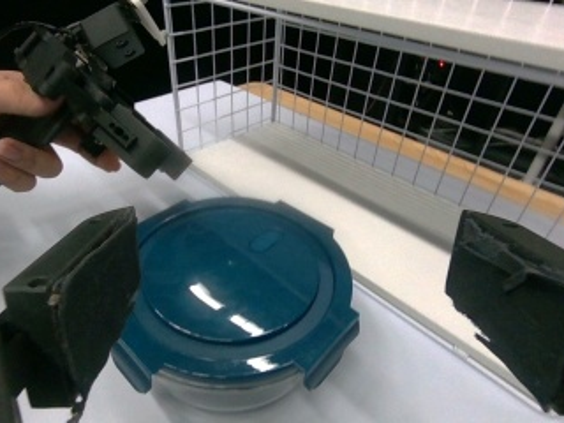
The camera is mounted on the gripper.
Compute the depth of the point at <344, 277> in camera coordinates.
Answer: 9.3in
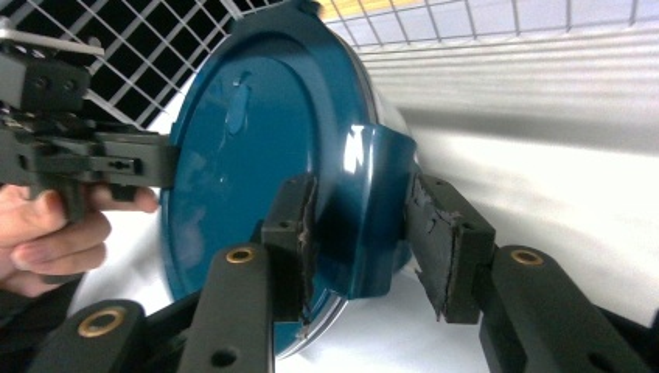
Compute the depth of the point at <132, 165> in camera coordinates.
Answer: 7.3in
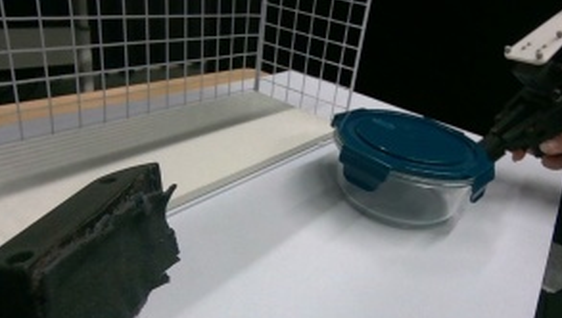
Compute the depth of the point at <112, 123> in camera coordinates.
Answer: 17.9in
